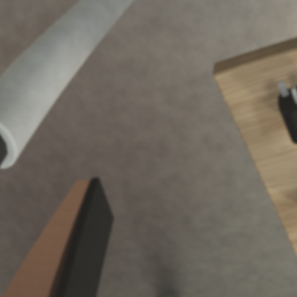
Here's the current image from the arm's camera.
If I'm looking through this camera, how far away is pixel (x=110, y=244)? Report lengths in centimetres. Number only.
209.5
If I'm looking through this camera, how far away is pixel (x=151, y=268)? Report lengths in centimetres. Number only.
217.4
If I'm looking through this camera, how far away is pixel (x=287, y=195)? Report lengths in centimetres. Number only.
45.9
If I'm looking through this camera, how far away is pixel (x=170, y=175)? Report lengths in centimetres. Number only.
167.4
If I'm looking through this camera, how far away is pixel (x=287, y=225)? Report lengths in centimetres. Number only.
49.4
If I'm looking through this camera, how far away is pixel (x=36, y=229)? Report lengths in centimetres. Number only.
215.7
